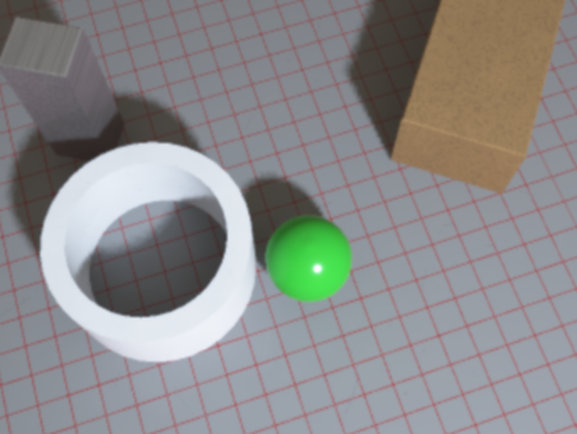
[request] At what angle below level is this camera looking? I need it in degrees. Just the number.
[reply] 69
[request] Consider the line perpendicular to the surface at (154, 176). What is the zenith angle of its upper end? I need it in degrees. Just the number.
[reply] 90
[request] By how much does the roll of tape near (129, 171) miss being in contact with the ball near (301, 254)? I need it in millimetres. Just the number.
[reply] 6
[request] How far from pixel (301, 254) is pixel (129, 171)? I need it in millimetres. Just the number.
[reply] 94
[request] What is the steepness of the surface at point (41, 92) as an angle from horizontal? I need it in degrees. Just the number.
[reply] 90
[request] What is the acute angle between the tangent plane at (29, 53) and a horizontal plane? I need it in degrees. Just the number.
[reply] 0
